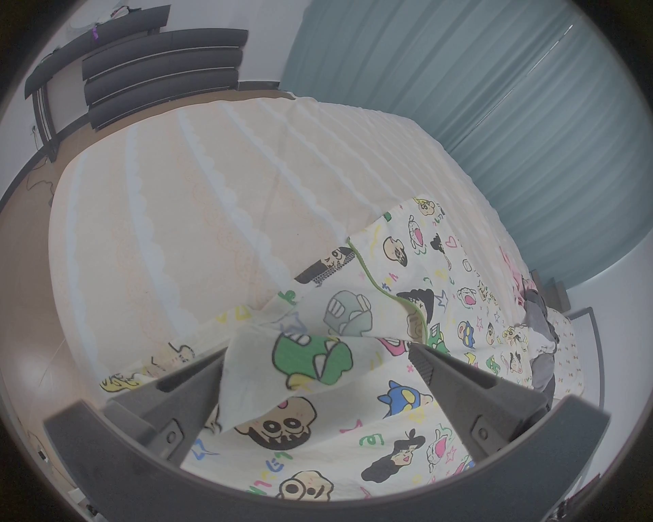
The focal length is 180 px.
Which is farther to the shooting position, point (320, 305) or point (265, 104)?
point (265, 104)

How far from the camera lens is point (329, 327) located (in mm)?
126

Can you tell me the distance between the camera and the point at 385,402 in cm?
11.4

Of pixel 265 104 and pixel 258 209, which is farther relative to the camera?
pixel 265 104

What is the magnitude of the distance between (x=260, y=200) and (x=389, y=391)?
0.677ft

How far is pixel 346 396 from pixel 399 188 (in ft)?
1.037

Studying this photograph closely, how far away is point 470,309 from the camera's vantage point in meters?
0.224

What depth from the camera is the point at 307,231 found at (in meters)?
0.166

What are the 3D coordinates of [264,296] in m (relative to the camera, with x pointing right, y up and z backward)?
(-0.044, -0.026, -0.123)

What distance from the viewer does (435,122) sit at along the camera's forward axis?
0.910m

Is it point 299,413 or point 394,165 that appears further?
point 394,165

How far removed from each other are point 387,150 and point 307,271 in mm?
387

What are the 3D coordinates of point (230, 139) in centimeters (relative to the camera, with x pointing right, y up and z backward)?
(-12.1, 15.5, -18.2)

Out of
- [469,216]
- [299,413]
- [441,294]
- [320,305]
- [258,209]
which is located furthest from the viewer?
[469,216]

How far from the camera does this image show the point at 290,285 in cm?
13.4

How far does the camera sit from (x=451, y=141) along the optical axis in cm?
91.7

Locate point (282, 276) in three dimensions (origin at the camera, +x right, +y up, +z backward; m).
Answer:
(-0.034, -0.012, -0.137)

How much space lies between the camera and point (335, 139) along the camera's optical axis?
11.22 inches

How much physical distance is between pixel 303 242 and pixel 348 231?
0.182 feet

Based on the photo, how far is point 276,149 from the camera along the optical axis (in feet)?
0.674

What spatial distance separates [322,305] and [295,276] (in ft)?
0.105

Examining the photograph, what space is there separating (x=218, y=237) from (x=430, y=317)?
0.688 ft

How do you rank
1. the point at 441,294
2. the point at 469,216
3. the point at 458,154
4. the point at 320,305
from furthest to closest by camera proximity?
the point at 458,154
the point at 469,216
the point at 441,294
the point at 320,305
